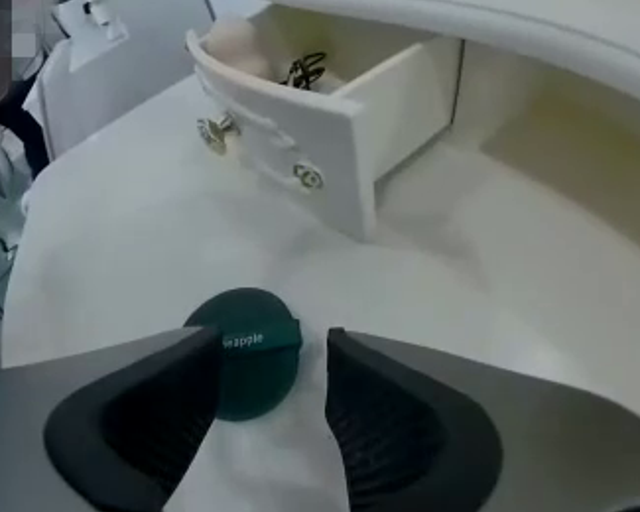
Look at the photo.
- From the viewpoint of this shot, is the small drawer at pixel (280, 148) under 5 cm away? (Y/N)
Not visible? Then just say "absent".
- N
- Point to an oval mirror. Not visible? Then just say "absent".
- absent
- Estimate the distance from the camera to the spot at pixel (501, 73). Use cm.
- around 11.5 cm
